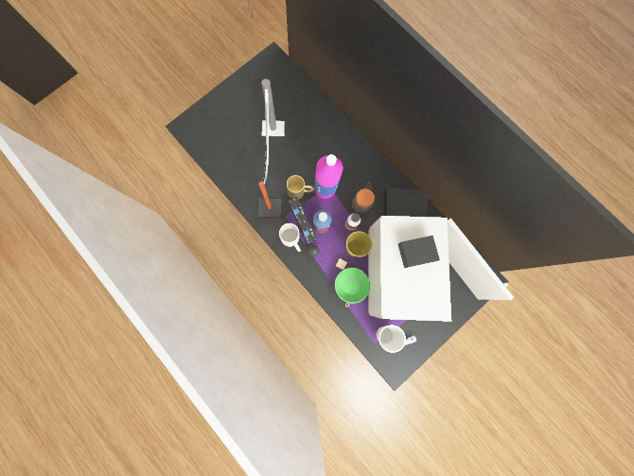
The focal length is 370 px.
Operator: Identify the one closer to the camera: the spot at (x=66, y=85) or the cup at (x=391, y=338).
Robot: the cup at (x=391, y=338)
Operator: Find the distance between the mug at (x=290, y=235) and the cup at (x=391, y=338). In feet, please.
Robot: approx. 1.7 ft
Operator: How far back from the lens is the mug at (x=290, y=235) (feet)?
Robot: approx. 4.7 ft
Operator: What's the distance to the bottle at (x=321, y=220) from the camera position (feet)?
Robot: approx. 4.3 ft
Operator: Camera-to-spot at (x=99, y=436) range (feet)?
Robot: approx. 6.3 ft
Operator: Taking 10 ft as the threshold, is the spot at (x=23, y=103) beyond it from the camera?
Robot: nope
